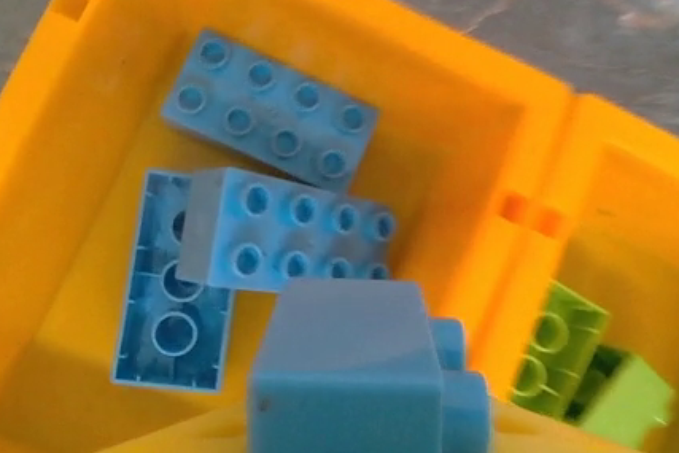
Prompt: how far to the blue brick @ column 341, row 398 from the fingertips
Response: Roughly 1.5 inches.

